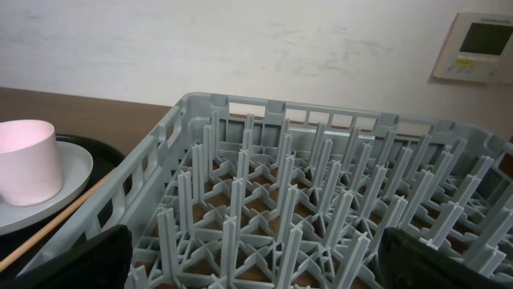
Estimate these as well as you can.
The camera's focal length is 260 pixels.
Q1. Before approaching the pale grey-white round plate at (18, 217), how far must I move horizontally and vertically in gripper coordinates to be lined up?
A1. 27.1 centimeters left, 12.8 centimeters down.

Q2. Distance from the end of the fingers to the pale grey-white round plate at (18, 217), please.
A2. 34.0 centimeters.

